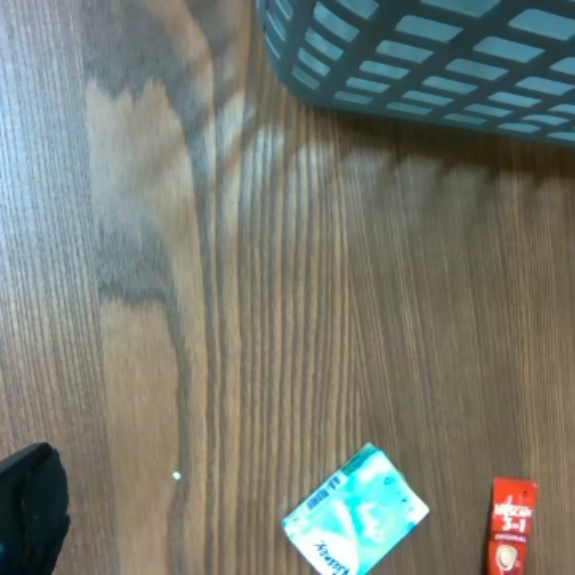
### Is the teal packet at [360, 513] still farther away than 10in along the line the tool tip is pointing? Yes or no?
No.

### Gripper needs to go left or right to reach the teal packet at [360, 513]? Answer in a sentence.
To bring the tool in line with the teal packet at [360, 513], nudge it right.

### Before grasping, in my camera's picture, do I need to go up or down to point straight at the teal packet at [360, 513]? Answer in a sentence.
In the wrist camera image, pointing straight at the teal packet at [360, 513] requires the gripper to move down.

